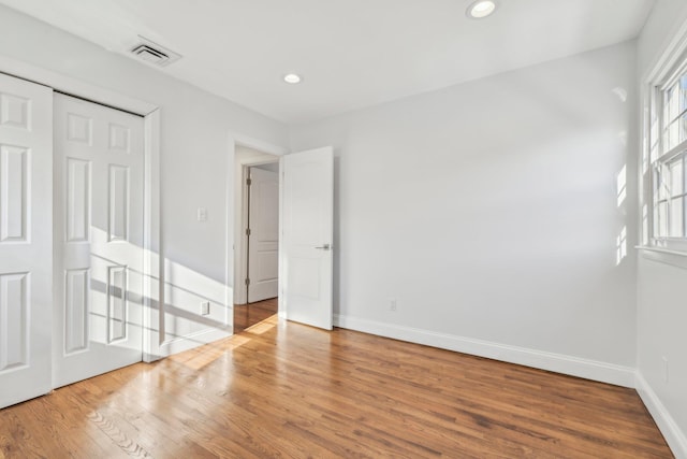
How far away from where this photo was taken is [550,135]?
2619 millimetres

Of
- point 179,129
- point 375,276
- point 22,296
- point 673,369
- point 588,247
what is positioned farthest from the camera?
point 375,276

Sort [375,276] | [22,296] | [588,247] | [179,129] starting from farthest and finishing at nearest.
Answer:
[375,276], [179,129], [588,247], [22,296]

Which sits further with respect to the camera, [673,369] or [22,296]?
[22,296]

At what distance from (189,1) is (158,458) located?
2605 millimetres

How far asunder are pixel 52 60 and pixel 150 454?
2.62 m

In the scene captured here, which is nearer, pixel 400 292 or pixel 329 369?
pixel 329 369

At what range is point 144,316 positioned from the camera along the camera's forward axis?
2.71 metres

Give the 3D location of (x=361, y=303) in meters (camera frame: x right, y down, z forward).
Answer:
(0.21, 0.86, 3.65)

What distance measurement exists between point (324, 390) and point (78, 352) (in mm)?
1862

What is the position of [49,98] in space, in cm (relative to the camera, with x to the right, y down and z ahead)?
(-202, -90, 215)

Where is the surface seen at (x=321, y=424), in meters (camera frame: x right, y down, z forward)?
(-0.13, 1.15, 1.86)

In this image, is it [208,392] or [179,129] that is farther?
[179,129]

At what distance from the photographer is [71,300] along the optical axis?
2.30m

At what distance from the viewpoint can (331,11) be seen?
2.05 m

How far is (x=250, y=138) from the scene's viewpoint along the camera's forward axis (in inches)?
144

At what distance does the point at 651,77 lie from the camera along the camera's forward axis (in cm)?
201

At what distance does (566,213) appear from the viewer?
255 cm

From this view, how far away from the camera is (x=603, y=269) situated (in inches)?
95.1

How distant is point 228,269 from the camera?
11.1 ft

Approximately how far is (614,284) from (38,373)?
4.16 m

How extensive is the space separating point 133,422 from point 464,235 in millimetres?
2887

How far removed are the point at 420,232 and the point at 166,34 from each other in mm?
2735
